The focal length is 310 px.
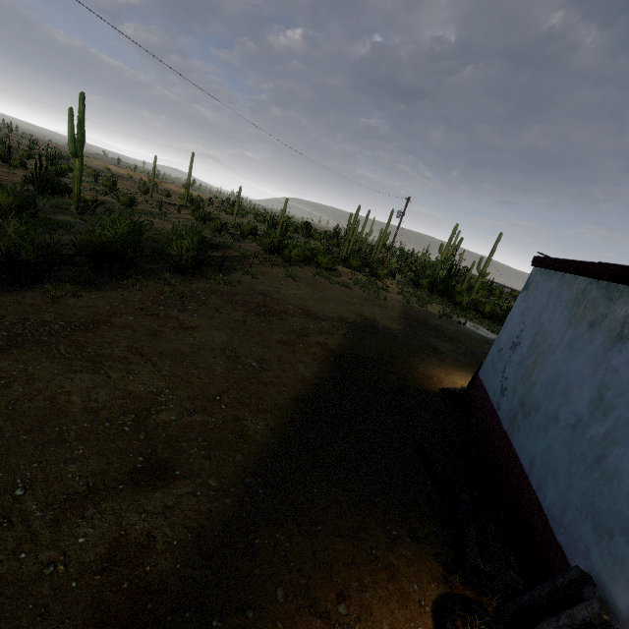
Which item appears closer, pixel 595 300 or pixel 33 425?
pixel 33 425

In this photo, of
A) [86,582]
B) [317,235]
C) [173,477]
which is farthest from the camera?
[317,235]

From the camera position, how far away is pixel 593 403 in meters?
4.22

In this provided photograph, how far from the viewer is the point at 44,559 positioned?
2.93m

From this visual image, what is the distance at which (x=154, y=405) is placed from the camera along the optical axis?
17.2ft

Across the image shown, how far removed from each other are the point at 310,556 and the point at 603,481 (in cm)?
349

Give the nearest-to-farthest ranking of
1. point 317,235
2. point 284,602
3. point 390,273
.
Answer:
point 284,602 → point 390,273 → point 317,235

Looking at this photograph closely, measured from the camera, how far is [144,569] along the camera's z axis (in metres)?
3.09

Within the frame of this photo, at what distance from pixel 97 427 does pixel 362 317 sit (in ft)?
38.6

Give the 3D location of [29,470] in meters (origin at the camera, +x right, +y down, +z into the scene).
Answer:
(-3.32, 1.82, 3.67)

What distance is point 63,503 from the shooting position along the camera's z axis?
342 cm

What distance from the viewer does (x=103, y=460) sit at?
403cm

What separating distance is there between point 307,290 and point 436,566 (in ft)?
46.5

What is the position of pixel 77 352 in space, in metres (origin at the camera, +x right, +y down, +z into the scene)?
(-4.57, 0.73, 6.06)

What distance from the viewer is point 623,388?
3832 mm

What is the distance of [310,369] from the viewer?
7.99m

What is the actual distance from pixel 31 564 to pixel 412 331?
14.6m

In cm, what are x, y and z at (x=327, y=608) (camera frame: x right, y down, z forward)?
(14, 305, 326)

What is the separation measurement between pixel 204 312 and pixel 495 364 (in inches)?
331

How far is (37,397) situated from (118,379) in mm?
1079

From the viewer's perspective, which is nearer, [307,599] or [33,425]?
[307,599]

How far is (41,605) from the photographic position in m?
2.66

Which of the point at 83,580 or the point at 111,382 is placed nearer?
the point at 83,580
